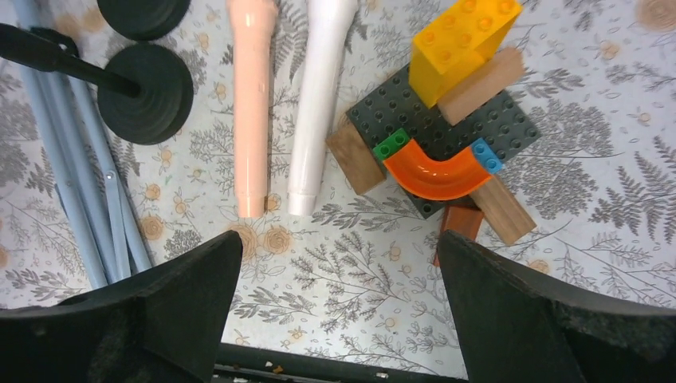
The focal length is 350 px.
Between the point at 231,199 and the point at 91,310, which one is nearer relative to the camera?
the point at 91,310

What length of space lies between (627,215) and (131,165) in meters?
0.497

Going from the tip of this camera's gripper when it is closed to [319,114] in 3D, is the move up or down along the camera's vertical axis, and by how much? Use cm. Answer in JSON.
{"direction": "up", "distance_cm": 9.2}

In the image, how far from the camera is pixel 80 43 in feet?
1.298

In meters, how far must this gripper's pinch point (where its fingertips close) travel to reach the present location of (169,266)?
0.069

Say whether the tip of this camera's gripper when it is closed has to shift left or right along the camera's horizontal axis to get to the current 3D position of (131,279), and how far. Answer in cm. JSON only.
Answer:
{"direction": "left", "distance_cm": 5.6}

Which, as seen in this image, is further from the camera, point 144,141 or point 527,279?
point 144,141

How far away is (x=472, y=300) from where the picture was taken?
0.112 metres

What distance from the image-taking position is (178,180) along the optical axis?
0.374 meters

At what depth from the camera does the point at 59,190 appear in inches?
13.93

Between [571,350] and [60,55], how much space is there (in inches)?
14.37

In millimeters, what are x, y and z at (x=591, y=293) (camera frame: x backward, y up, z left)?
(-85, -24, -62)

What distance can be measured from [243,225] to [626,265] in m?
0.359

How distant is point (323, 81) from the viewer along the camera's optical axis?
31.2 cm

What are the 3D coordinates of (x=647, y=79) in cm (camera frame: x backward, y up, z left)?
(-29.6, 10.1, -26.6)

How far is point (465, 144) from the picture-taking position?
1.023ft

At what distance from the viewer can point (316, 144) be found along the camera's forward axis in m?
0.318

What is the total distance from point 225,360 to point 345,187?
223 mm

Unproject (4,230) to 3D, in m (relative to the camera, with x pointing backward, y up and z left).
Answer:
(-0.414, -0.043, 0.409)

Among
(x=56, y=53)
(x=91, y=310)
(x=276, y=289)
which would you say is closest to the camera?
(x=91, y=310)

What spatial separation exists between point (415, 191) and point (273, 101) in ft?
0.575

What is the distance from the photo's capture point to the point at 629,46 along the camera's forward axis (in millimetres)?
298

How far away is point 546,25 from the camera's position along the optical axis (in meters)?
0.310

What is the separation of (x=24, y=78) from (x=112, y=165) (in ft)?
0.508

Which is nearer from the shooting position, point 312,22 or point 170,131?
point 312,22

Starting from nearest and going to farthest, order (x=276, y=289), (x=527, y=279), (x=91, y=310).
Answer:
(x=91, y=310) < (x=527, y=279) < (x=276, y=289)

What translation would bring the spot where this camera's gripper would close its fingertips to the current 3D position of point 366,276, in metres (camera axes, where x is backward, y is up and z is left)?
(-0.189, -0.061, -0.025)
